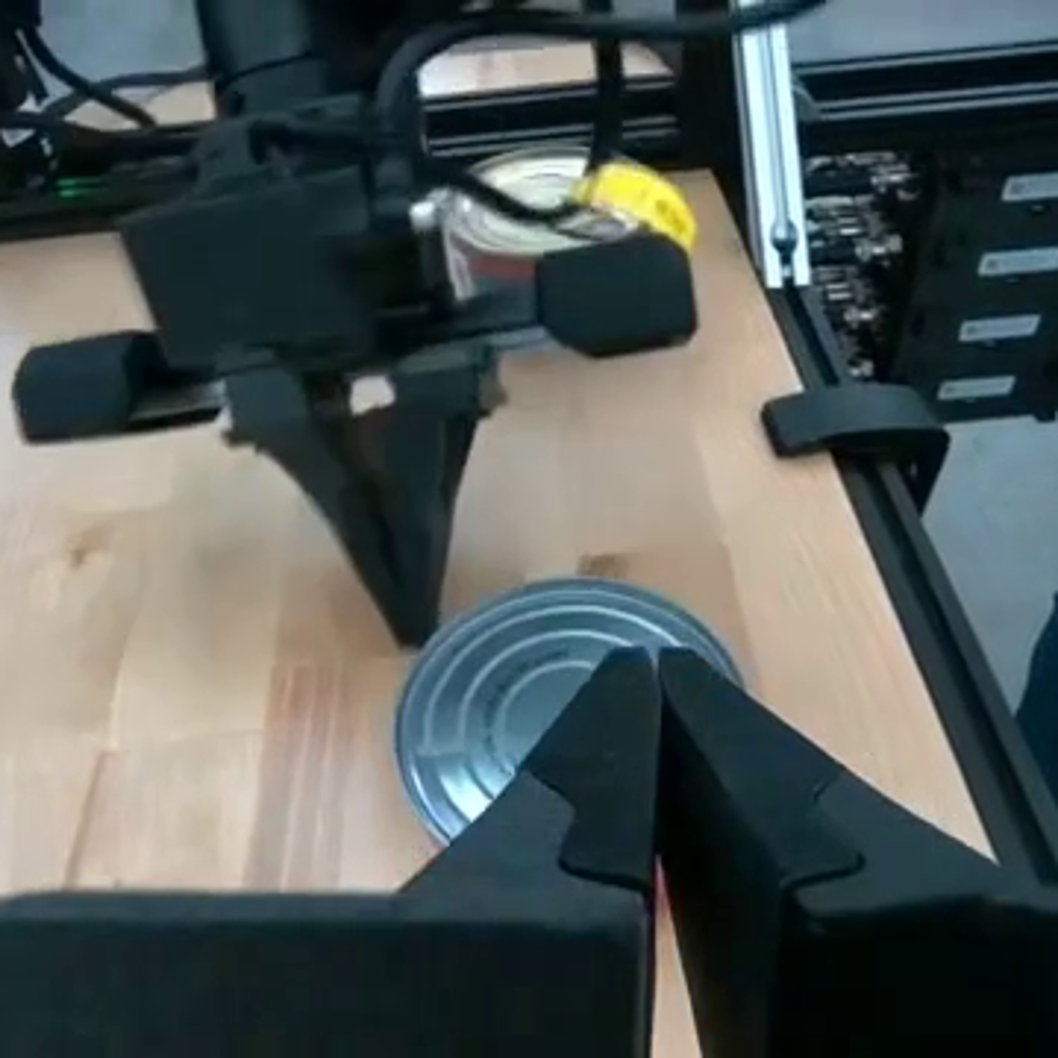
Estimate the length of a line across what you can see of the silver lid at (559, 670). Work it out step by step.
Actual size ≈ 7.8 cm
Opposite edges: (400, 757), (677, 607)
Size in pixels = √((677 − 400)² + (757 − 607)²) = 315 px
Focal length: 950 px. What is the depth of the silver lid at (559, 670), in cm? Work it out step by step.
Depth = focal length × actual size ÷ size in pixels = 950 × 7.8 ÷ 315 = 23.5 cm
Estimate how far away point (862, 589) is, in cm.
28.8
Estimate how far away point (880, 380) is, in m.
0.57
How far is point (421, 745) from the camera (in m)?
0.23
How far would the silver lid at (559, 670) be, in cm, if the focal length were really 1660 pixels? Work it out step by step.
Depth = focal length × actual size ÷ size in pixels = 1660 × 7.8 ÷ 315 = 41.1 cm
